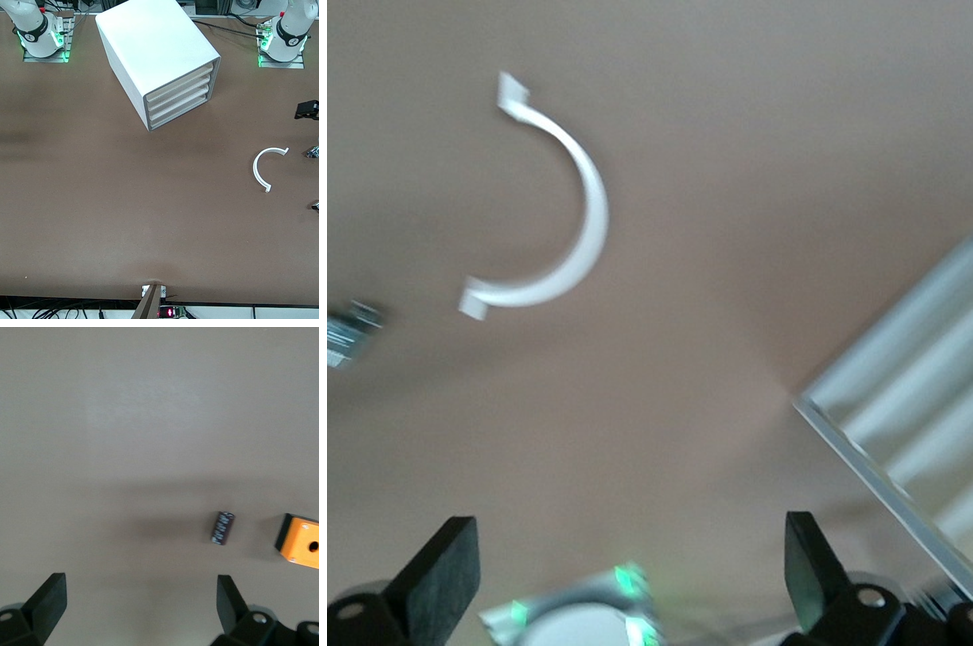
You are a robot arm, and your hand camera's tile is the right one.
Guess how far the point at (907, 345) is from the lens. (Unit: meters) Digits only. 0.557
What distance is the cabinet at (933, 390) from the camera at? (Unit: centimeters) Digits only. 49.9
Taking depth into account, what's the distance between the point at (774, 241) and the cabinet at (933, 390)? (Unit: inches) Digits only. 8.4
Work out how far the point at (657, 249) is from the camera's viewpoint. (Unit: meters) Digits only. 0.492
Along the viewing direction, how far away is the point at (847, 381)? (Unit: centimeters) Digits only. 57.4
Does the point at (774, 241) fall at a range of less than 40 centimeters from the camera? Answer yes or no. no
